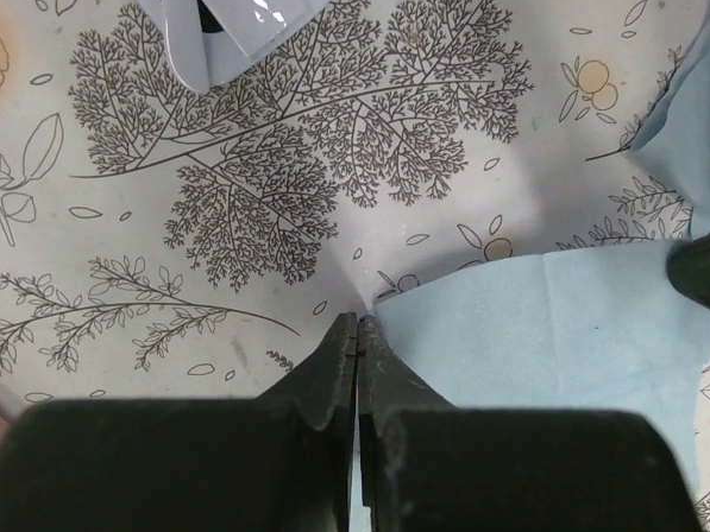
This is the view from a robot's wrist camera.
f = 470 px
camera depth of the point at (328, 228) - 14.5 centimeters
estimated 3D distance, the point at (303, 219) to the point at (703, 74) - 13.3 centimeters
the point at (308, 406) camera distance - 7.7 centimeters
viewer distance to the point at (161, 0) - 12.2 centimeters
